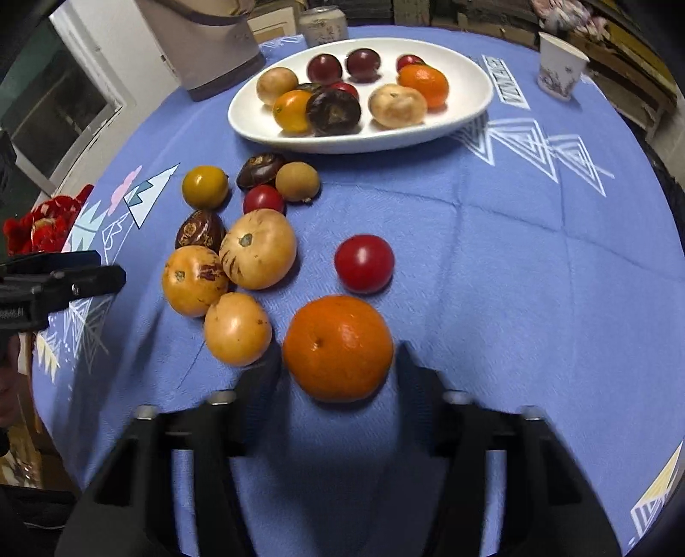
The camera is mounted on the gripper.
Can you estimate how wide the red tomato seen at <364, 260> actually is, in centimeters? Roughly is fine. Approximately 3cm
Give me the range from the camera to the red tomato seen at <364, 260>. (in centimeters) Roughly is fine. Approximately 12cm
